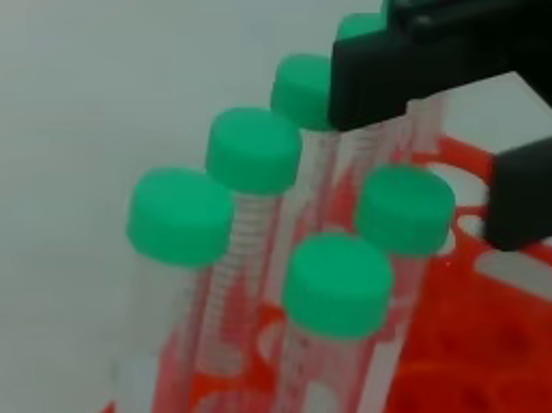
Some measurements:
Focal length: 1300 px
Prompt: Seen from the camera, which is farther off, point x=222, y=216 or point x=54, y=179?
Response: Point x=54, y=179

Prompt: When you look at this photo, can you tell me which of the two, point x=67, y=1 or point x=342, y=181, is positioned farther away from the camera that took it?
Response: Point x=67, y=1

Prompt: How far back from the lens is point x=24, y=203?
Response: Approx. 45.9 centimeters

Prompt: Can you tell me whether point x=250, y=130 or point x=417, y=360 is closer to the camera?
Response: Point x=250, y=130

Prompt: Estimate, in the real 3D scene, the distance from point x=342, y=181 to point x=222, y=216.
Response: Approx. 9.2 centimeters

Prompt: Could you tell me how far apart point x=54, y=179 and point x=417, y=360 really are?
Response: Approx. 18.5 centimeters

